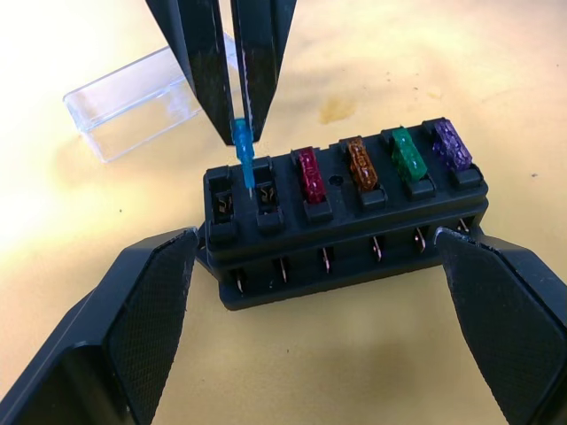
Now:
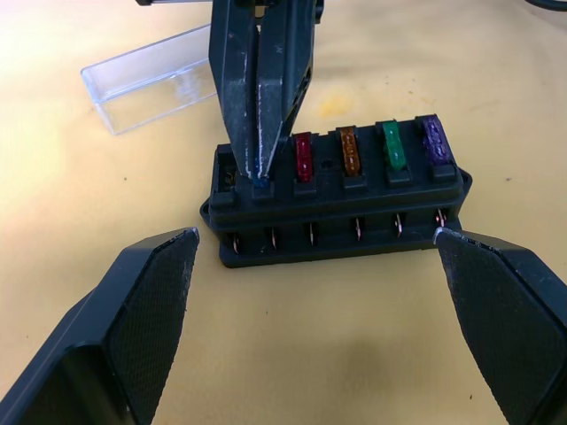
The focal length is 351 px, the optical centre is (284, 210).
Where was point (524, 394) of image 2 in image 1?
on the gripper
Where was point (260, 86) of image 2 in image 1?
moved
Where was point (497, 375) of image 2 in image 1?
on the gripper
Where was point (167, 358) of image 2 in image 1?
on the gripper
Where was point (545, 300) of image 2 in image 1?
on the gripper
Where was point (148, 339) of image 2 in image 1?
on the gripper
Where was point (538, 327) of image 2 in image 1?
on the gripper
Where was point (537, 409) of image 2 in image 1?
on the gripper
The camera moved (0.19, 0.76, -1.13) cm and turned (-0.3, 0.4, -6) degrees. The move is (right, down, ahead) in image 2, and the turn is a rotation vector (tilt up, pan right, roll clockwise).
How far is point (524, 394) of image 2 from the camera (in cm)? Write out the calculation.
Same point in image 1: it moves with the camera, so can't triangulate
Depth by eye ≈ 6.6 cm
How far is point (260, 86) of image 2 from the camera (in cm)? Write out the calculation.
Same point in image 1: it moved, so can't triangulate
Depth by eye ≈ 11.3 cm
